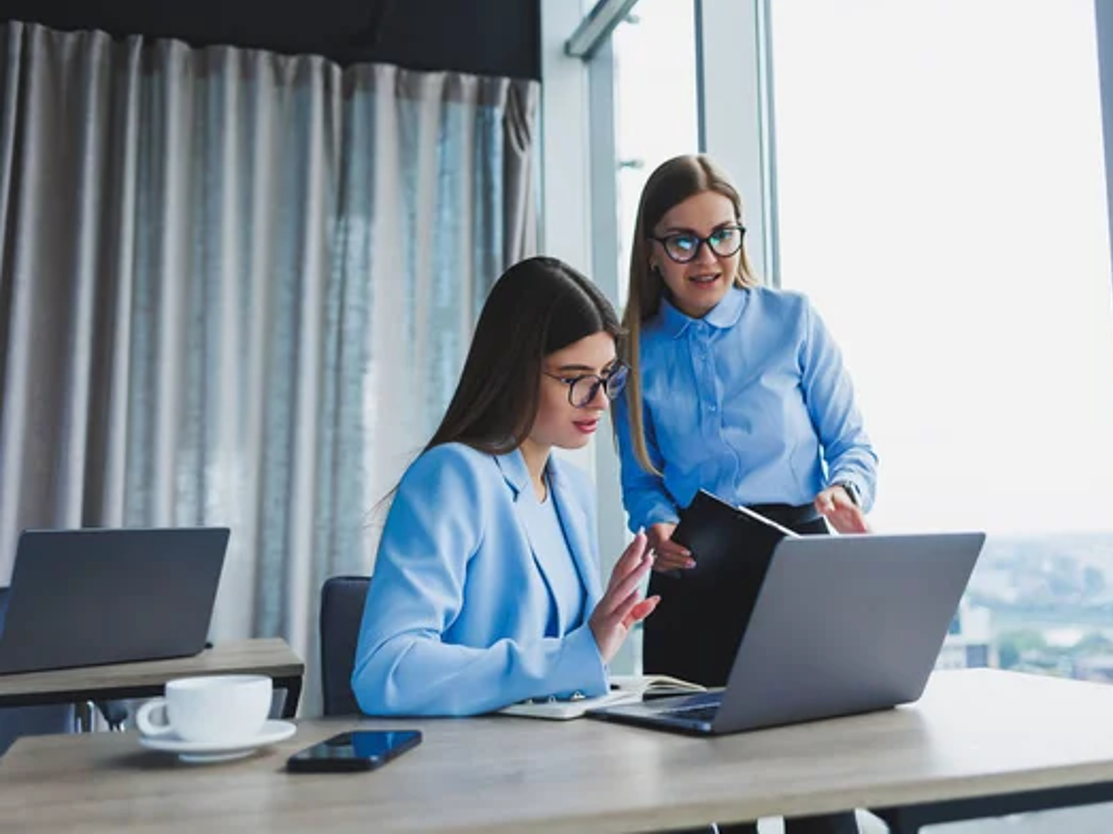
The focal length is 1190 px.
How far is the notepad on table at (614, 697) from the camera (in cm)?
135.6
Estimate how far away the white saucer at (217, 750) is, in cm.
104.7
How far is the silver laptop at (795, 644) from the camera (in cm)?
115.0
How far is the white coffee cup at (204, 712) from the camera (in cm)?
104.9
